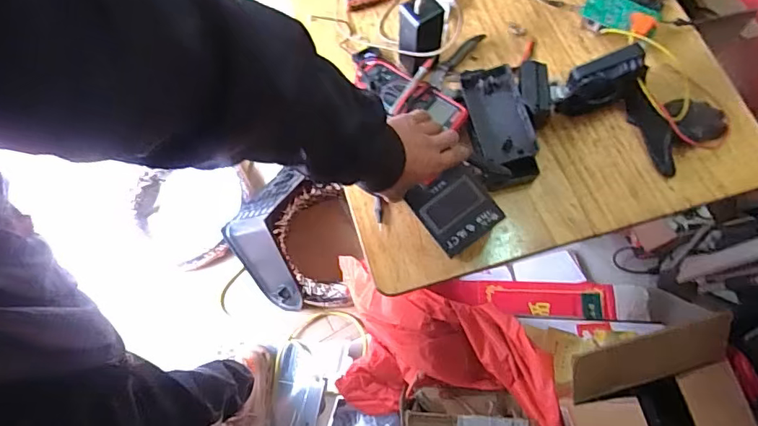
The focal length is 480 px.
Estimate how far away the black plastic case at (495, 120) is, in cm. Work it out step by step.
Endpoints: (487, 69), (514, 186)
True size ≈ 18.5 cm
Size in the image = sqrt((514 - 487)^2 + (186 - 69)^2) = 120 px
Depth = focal length * true size / size in the image = 480 * 18.5 / 120 = 74.0 cm
